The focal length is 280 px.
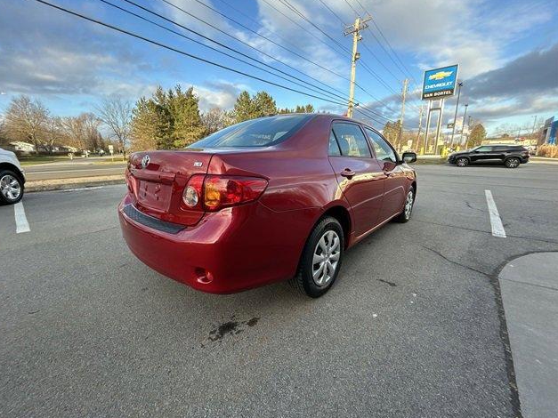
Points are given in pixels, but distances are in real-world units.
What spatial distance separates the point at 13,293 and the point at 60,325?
0.95 meters

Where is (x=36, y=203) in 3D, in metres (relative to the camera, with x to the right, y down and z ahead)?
(-5.64, -0.14, 6.47)

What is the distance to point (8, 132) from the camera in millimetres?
54799

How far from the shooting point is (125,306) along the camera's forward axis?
7.92 feet

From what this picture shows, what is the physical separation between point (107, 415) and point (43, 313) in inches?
54.5

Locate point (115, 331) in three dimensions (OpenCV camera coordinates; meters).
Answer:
(-1.23, 0.92, 2.10)

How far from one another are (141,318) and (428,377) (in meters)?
2.08

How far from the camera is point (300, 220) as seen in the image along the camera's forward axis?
2.11 meters

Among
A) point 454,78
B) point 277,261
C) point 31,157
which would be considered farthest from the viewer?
point 31,157

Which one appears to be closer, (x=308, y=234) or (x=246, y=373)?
(x=246, y=373)

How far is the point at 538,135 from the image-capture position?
67.8 metres

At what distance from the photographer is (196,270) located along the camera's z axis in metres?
1.83

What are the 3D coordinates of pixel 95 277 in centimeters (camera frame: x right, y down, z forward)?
(-192, 72, 292)

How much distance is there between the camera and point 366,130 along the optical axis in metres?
3.59

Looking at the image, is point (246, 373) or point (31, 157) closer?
point (246, 373)

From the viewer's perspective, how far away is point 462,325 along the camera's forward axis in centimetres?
221

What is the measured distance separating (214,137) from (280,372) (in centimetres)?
234

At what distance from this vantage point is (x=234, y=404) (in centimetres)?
155

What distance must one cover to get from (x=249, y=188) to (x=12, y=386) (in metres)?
1.81

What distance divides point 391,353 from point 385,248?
2.01m

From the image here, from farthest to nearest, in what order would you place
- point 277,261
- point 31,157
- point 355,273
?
point 31,157 → point 355,273 → point 277,261

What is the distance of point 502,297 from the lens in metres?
2.58

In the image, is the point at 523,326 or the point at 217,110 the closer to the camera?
the point at 523,326
